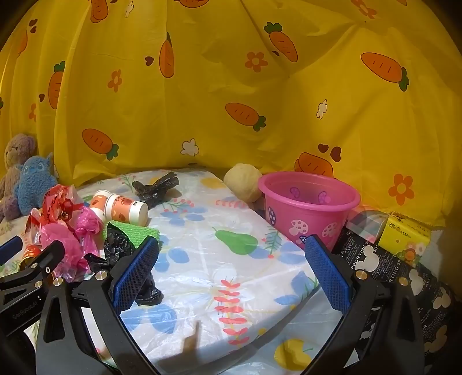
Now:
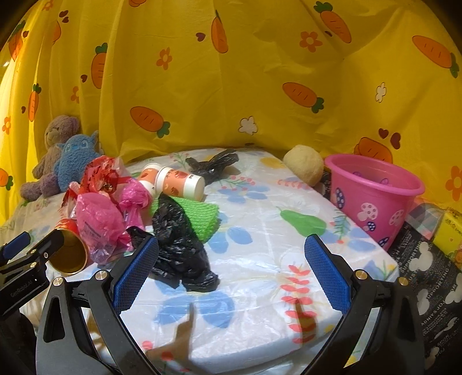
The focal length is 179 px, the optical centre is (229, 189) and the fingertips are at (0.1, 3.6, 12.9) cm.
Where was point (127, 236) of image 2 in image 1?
[84, 260]
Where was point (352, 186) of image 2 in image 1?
[282, 206]
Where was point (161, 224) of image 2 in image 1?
[110, 250]
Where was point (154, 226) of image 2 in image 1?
[105, 252]
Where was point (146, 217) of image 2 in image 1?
[99, 242]
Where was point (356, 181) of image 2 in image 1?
[285, 202]
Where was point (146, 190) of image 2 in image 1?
[97, 217]
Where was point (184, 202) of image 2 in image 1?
[130, 227]
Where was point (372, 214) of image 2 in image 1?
[303, 229]
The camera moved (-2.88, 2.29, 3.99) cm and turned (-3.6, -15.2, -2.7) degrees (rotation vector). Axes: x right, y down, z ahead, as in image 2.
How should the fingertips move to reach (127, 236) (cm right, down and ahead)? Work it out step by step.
In image 1: (84, 260)
Lens distortion: too large to triangulate
Estimated depth ≈ 22.5 cm
Right of the camera ≈ -15.0 cm
Down from the camera ≈ 6.9 cm
From the fingertips = (right, down, depth) - fingertips = (-15.0, 6.9, 22.5) - (0.1, 3.6, 12.9) = (-15.1, 3.3, 9.6) cm
Is that point where the fingertips would close? no
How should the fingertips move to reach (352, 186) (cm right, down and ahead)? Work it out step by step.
In image 1: (282, 206)
Lens distortion: too large to triangulate
Estimated depth ≈ 24.7 cm
Right of the camera ≈ 20.6 cm
Down from the camera ≈ -0.4 cm
From the fingertips = (right, down, depth) - fingertips = (20.6, -0.4, 24.7) - (0.1, 3.6, 12.9) = (20.5, -4.0, 11.8) cm
Is that point where the fingertips would close? no
